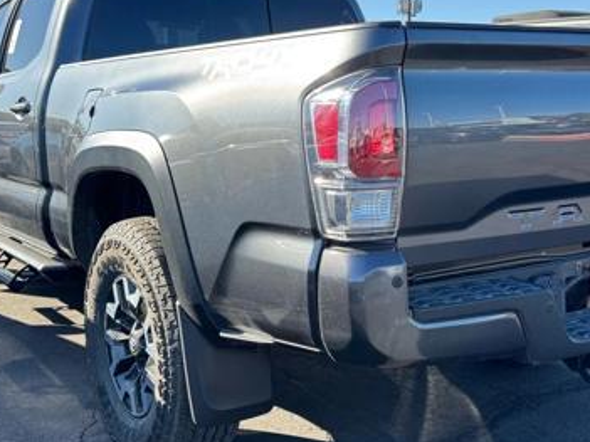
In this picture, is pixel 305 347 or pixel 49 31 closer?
pixel 305 347

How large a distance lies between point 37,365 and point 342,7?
2670mm

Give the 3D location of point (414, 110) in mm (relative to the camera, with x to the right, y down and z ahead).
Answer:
(335, -311, 2329)

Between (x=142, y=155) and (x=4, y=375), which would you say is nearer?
(x=142, y=155)

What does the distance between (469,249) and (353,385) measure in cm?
187

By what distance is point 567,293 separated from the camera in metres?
2.80

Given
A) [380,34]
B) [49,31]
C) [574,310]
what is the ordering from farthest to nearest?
[49,31]
[574,310]
[380,34]

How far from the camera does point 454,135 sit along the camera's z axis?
2411mm

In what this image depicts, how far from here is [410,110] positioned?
232cm

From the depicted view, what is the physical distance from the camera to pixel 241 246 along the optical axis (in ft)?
8.44

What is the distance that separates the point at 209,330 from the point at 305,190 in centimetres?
76

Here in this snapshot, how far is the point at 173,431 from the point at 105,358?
0.68 metres

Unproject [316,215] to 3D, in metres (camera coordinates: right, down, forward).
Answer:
(0.06, -0.01, 2.32)

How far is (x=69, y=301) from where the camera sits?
5.96 metres

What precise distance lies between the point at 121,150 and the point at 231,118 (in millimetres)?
721

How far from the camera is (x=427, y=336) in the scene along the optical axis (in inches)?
92.4

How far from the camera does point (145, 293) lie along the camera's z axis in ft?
10.1

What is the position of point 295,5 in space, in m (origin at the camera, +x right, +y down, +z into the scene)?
(0.00, -1.23, 4.76)

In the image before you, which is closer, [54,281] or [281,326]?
[281,326]

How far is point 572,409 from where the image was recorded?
3.97 metres

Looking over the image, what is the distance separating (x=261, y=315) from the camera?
2555 mm

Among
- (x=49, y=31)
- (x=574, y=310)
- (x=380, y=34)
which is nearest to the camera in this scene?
(x=380, y=34)

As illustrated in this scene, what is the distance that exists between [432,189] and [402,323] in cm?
40
